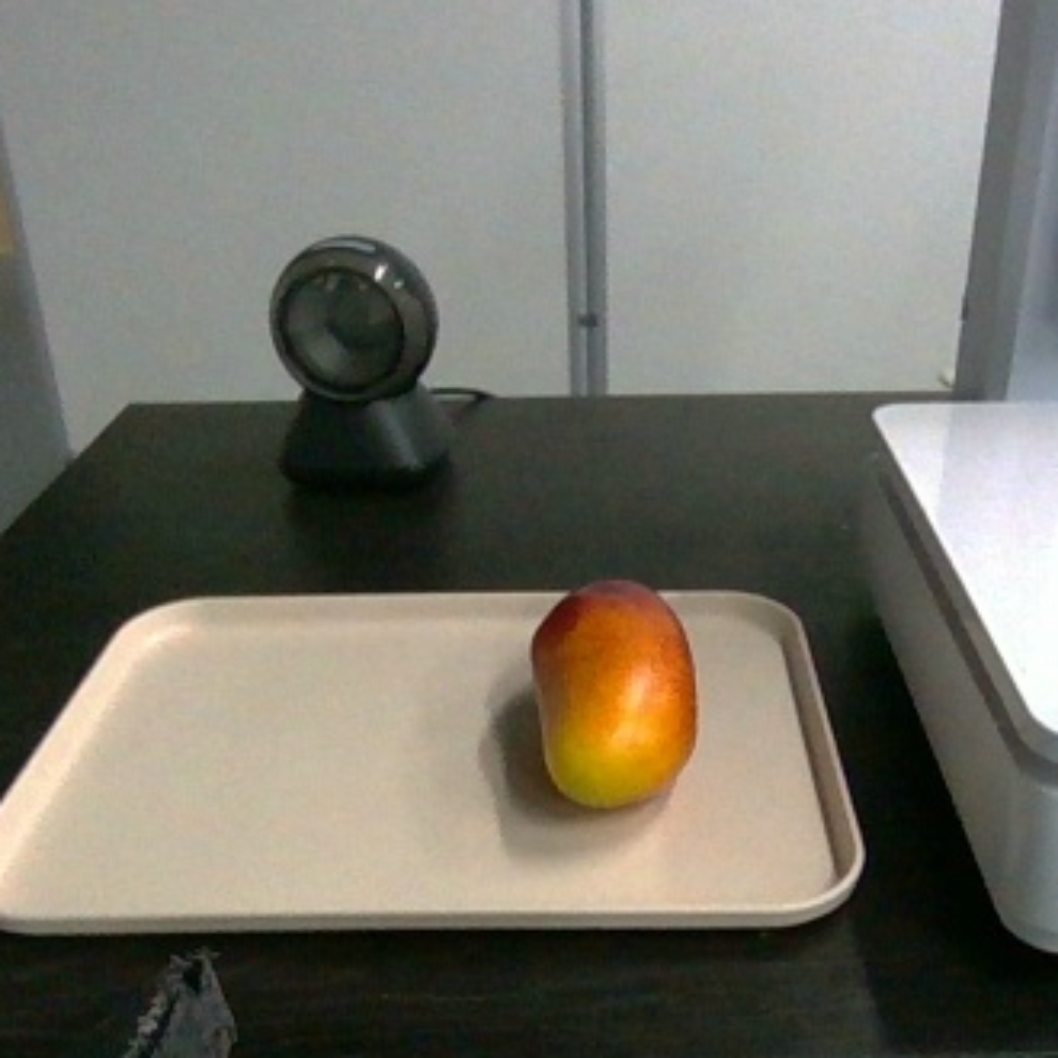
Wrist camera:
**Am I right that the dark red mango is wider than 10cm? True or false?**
False.

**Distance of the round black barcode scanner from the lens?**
71.4cm.

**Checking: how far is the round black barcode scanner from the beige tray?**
30.8cm.

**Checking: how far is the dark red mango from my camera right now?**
44.7cm.

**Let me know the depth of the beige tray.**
49.0cm.

